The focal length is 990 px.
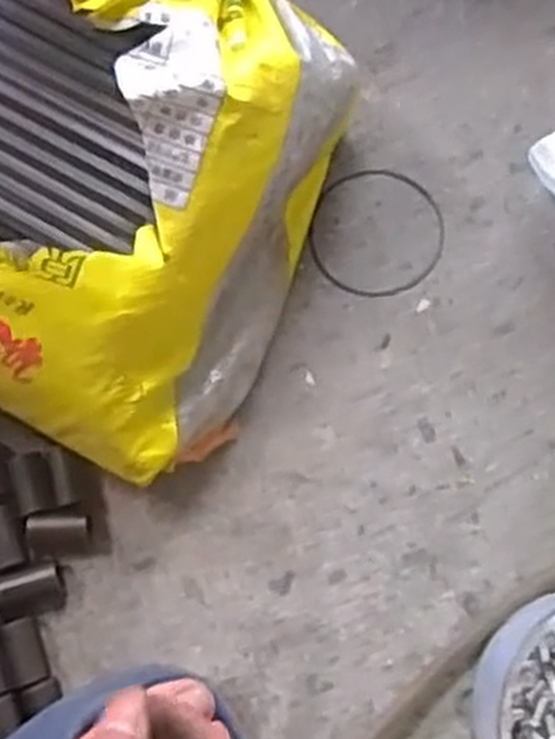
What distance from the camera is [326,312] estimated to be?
535mm

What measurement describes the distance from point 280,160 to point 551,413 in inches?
7.88

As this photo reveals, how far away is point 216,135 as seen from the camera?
43.1 cm

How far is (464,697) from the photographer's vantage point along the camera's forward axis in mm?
498

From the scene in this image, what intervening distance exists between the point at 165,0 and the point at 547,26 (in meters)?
0.245

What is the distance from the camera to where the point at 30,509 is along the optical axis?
502mm

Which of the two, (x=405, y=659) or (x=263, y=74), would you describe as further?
(x=405, y=659)

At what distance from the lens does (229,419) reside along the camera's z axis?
515 mm

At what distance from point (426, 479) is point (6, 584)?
0.701 feet

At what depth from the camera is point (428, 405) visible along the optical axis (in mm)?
523

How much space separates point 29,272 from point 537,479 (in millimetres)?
276

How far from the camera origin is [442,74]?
56.1 centimetres

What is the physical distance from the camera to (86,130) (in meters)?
0.472

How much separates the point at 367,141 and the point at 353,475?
18.8cm

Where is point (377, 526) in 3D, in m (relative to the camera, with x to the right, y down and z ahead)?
(0.051, 0.079, 0.513)

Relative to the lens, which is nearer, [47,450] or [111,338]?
[111,338]

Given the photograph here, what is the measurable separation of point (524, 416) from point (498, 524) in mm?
58

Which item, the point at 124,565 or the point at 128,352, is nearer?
the point at 128,352

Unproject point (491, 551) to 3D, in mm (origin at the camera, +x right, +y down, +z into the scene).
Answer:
(109, 91, 509)

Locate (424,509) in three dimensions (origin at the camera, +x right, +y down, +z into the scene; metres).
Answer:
(0.076, 0.070, 0.514)

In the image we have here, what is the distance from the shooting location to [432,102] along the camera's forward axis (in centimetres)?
55.9
